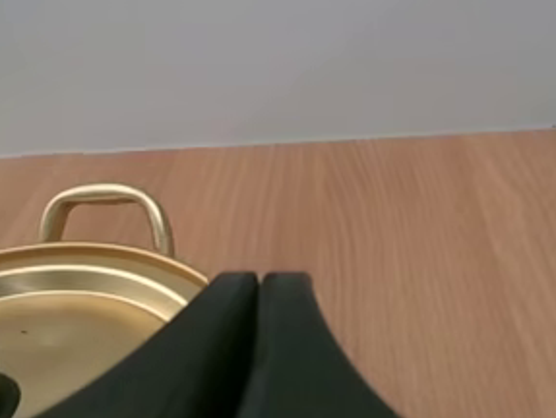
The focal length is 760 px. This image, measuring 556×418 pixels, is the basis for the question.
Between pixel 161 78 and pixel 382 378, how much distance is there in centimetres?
26.0

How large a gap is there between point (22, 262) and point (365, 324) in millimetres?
150

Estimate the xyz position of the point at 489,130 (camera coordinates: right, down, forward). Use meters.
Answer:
(0.141, -0.052, 0.493)

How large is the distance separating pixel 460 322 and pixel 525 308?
0.032 m

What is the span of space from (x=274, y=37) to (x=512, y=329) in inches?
9.30

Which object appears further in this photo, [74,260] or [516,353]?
[516,353]

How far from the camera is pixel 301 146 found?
0.503m

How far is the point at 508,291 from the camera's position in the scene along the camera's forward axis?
357mm

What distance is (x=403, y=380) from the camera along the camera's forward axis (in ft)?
1.047

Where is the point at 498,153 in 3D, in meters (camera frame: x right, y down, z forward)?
(0.139, -0.035, 0.466)

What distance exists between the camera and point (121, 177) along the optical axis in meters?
0.490

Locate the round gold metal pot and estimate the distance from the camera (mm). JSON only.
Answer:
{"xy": [109, 285], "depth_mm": 274}

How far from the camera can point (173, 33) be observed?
47.4 cm

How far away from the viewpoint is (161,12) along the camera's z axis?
0.467 metres

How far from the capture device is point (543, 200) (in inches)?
16.45

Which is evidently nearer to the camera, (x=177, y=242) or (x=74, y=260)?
(x=74, y=260)

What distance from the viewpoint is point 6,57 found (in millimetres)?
493

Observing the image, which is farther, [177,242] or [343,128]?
[343,128]
